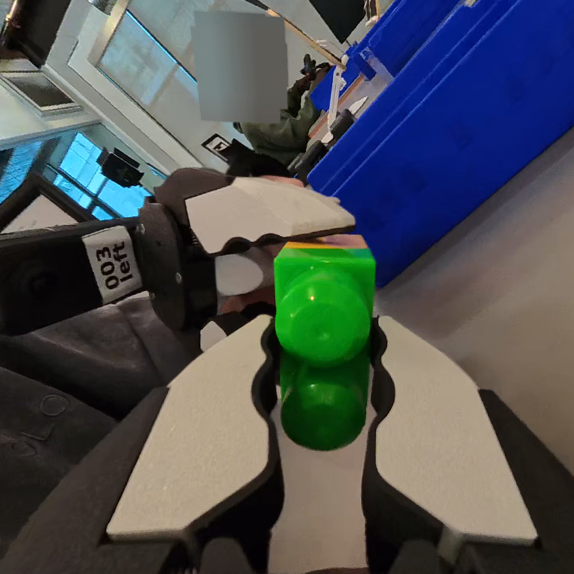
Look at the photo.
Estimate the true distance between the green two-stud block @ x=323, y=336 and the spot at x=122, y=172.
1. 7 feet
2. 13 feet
2.
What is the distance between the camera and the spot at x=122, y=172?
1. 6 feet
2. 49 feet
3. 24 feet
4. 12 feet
4.
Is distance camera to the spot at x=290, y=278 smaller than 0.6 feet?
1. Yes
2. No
1.
